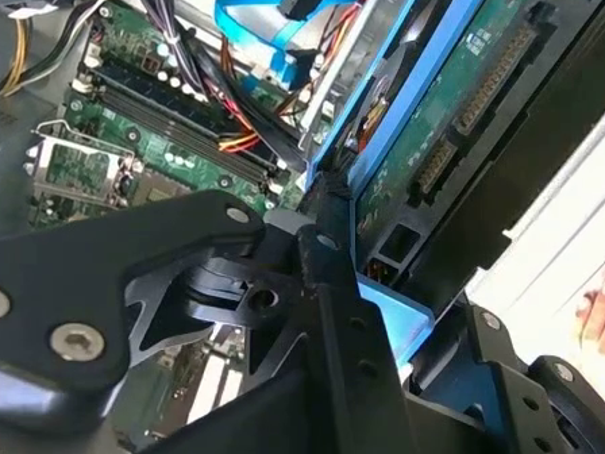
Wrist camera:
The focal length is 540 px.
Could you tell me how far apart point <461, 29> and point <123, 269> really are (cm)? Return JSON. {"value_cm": 9.2}
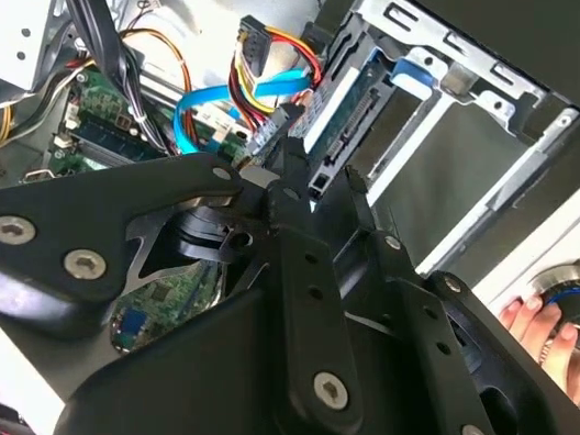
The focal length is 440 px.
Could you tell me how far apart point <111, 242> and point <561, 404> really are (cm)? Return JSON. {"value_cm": 9.4}
